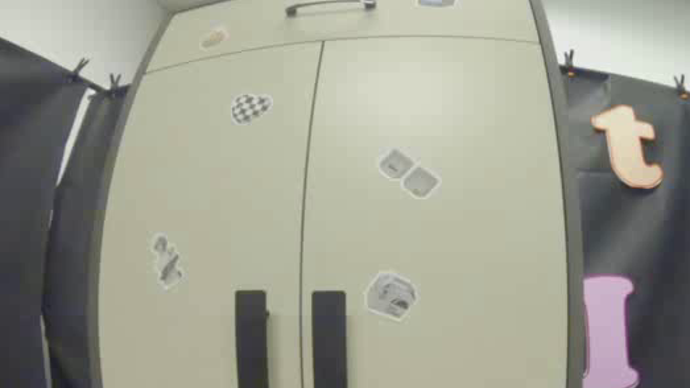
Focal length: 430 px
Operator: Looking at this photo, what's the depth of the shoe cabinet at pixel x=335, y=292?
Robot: 365 millimetres.
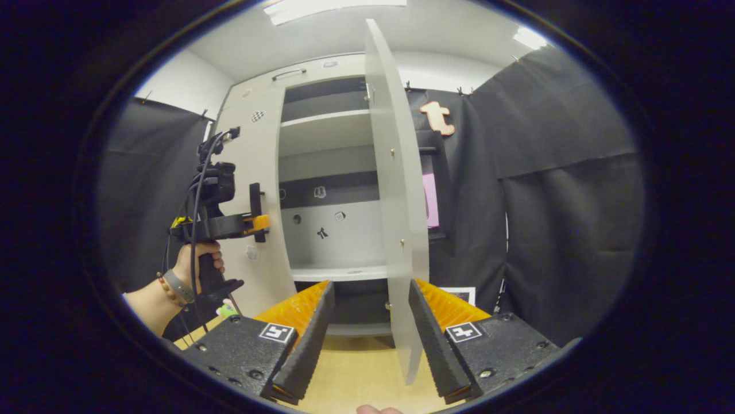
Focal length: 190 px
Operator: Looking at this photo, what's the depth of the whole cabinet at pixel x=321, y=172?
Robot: 680 millimetres.
